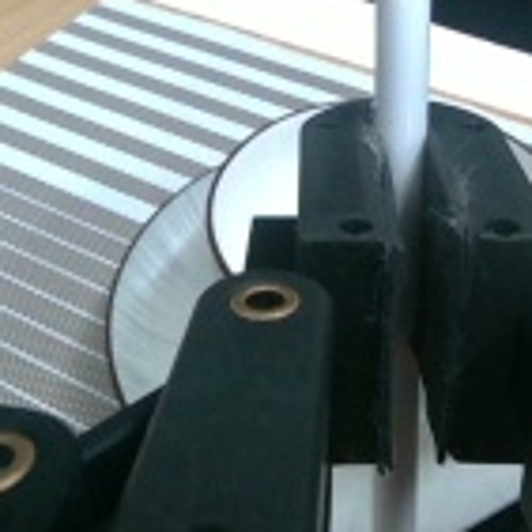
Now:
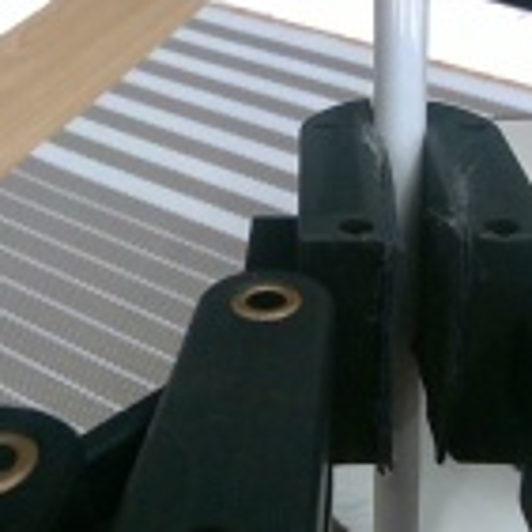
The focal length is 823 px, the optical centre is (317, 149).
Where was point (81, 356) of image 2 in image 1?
out of view
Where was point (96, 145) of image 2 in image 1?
out of view
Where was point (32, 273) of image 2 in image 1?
out of view
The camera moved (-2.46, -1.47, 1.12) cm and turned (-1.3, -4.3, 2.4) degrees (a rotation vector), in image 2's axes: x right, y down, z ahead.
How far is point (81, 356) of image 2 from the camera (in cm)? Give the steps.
Match in image 1: out of view, so can't triangulate
Depth by eye ~ 30.4 cm
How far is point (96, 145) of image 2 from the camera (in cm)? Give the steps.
Match in image 1: out of view, so can't triangulate
Depth by eye ~ 39.6 cm
